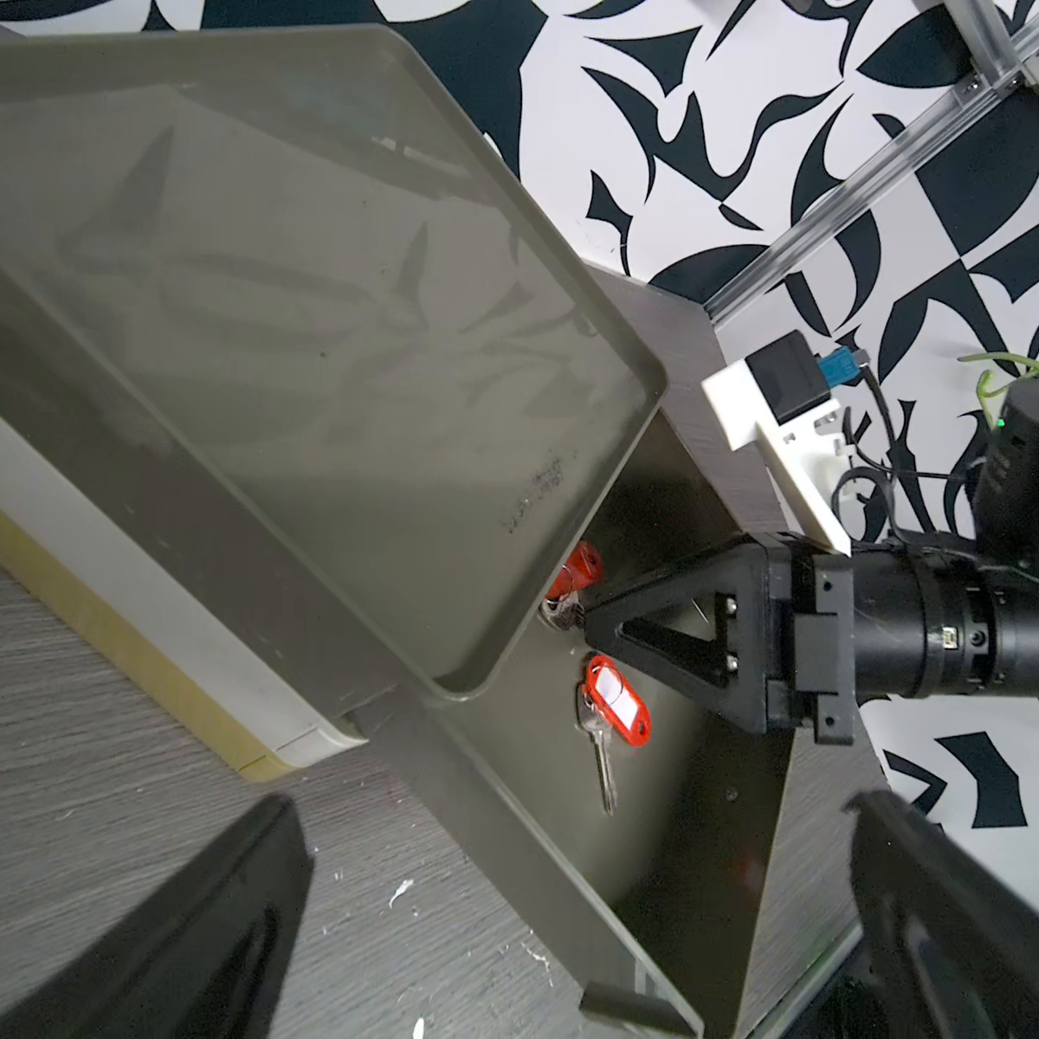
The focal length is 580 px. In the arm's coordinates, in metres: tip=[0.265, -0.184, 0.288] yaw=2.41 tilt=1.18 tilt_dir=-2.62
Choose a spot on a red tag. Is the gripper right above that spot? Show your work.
Red tag: at (607, 687)
Where the gripper would land: (399, 859)
Error right in the picture ≈ 0.115 m
Error up in the picture ≈ 0.075 m
Picture right, in the arm's axes = (cos(yaw), sin(yaw)) = (cos(2.41), sin(2.41)) = (-0.744, 0.668)
Picture up, in the arm's axes = (-sin(yaw), cos(yaw)) = (-0.668, -0.744)
Move = error right × picture right + error up × picture up = 0.115 × (-0.744, 0.668) + 0.075 × (-0.668, -0.744) = (-0.136, 0.021) m
Target = tip + move = (0.265, -0.184) + (-0.136, 0.021) = (0.129, -0.163) m
Distance to move = √((-0.136)² + 0.021²) = 0.138 m
Lined up (within 0.02 m)? 0.138 ≥ 0.02, so no
